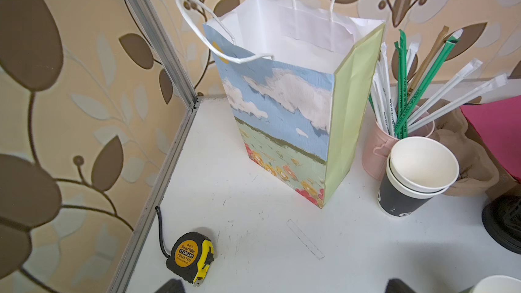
Query: Splitting the image with a vertical line between the topmost cup seen at x=424, y=164 and the tape measure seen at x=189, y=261, is the topmost cup seen at x=424, y=164 in the left or right part?
Options: left | right
Result: right
Query: If the two objects switched spots, which would shift left in the camera's view, the tape measure or the pink cup seen at x=381, y=142?
Options: the tape measure | the pink cup
Result: the pink cup
